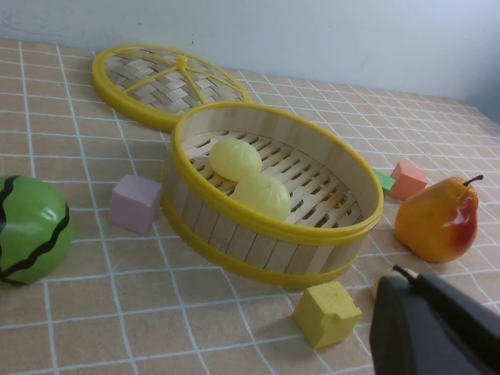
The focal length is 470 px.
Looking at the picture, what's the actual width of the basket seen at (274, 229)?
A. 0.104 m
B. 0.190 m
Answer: B.
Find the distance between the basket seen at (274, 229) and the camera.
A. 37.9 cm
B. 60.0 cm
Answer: A.
